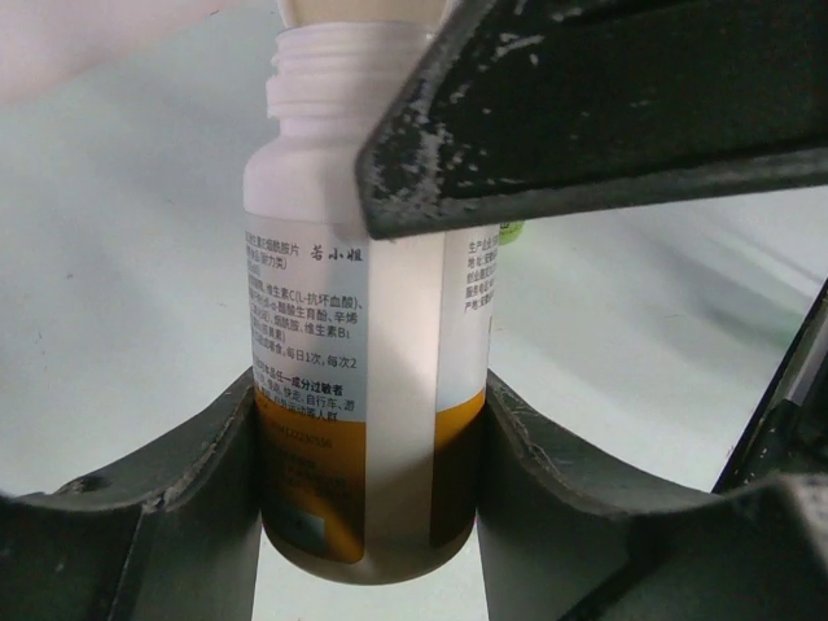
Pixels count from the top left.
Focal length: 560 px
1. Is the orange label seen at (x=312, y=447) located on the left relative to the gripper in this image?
Yes.
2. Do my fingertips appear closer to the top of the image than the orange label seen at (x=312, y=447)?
Yes.
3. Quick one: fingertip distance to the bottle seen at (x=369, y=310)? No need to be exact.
About 0.06 metres straight-line.
